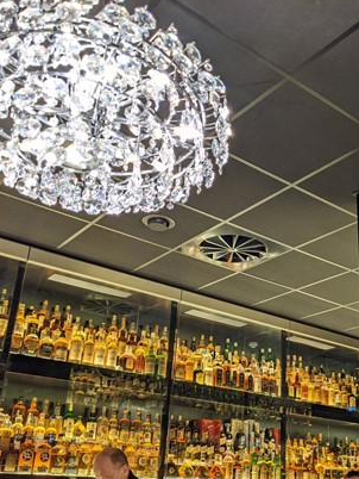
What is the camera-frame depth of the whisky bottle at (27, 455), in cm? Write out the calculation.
Edge pixels: (29, 437), (23, 472)
Physical size across the view ≈ 23.8 cm
Size in the image = √((29 - 23)² + (472 - 437)²) = 36 px
Focal length ≈ 550 px
Depth = focal length × physical size / size in the image = 550 × 23.8 / 36 = 363.6 cm
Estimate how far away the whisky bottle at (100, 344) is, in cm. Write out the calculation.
Edge pixels: (101, 326), (99, 366)
Physical size across the view ≈ 30.6 cm
Size in the image = √((101 - 99)² + (366 - 326)²) = 40 px
Depth = focal length × physical size / size in the image = 550 × 30.6 / 40 = 420.8 cm
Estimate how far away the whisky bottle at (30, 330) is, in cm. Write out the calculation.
Edge pixels: (32, 306), (27, 354)
Physical size across the view ≈ 35.2 cm
Size in the image = √((32 - 27)² + (354 - 306)²) = 48 px
Depth = focal length × physical size / size in the image = 550 × 35.2 / 48 = 403.3 cm
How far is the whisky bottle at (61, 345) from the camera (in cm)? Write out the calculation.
Edge pixels: (64, 326), (60, 360)
Physical size across the view ≈ 25.9 cm
Size in the image = √((64 - 60)² + (360 - 326)²) = 34 px
Depth = focal length × physical size / size in the image = 550 × 25.9 / 34 = 419.0 cm
